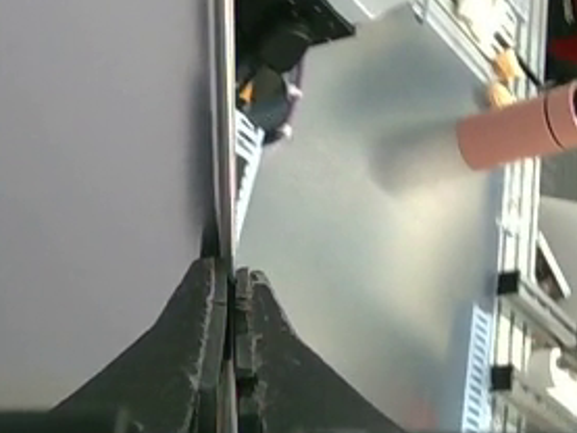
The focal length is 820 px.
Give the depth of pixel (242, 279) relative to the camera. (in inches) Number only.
5.0
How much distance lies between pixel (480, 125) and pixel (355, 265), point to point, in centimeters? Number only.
25.5
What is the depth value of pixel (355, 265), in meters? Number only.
0.731
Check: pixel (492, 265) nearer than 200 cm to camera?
Yes
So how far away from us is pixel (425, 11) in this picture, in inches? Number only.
36.0
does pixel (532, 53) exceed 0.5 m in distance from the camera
Yes
